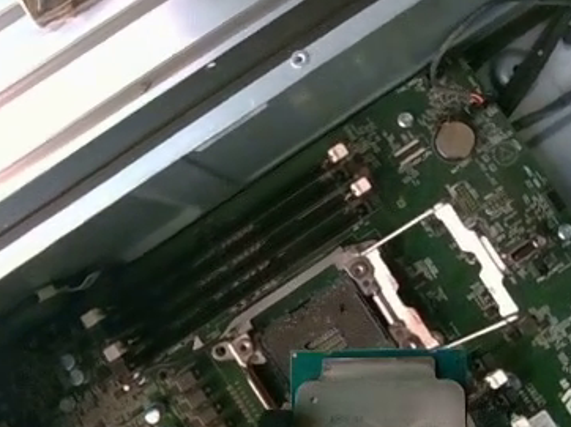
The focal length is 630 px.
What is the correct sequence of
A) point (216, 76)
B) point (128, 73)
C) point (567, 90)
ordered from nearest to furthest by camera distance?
point (216, 76) < point (567, 90) < point (128, 73)

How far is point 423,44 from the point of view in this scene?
27.8 centimetres

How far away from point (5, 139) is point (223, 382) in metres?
0.187

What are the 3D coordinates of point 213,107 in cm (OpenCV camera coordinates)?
(-2.0, -3.0, 18.1)

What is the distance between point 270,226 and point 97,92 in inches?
5.18

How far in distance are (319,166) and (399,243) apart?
0.189ft

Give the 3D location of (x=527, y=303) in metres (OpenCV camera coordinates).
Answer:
(0.124, 0.046, 0.311)

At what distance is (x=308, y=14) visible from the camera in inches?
7.04

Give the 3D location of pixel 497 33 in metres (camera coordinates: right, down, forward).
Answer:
(0.117, -0.099, 0.333)

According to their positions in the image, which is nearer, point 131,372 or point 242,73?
point 242,73

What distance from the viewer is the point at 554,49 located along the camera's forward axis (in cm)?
33.2

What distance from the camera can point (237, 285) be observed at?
328 mm

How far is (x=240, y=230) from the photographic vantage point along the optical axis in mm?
329

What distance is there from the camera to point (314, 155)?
325 mm

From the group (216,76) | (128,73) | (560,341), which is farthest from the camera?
(128,73)

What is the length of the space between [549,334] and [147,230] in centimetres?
20.9

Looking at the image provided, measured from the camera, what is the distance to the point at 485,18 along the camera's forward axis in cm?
30.5

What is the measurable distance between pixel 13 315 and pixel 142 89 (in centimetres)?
14.4

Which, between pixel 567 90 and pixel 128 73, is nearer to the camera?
pixel 567 90

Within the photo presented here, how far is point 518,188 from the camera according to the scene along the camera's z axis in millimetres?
314

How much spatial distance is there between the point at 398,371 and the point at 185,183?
0.133 metres

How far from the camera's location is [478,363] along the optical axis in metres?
0.296

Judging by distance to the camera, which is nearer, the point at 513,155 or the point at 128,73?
the point at 513,155
